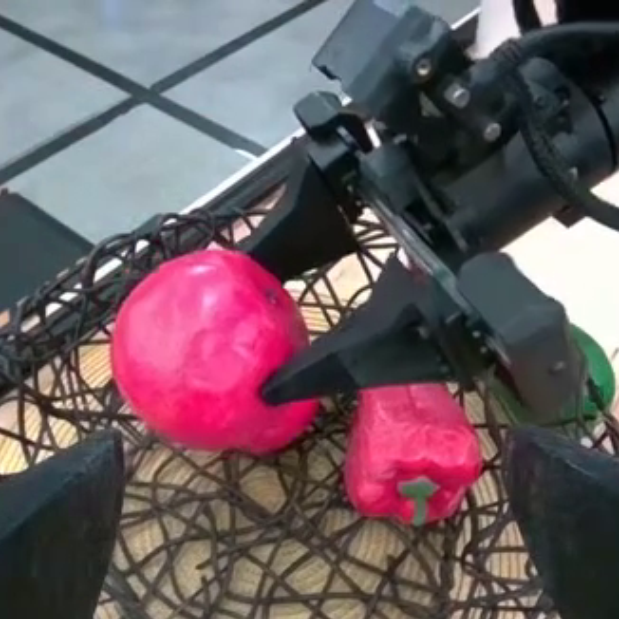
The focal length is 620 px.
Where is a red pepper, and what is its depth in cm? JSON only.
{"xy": [412, 468], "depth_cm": 30.8}
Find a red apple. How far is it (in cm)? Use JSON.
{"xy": [209, 325], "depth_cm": 23.6}
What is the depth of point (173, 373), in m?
0.236
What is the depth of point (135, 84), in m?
2.267
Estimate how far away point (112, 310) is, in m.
0.363
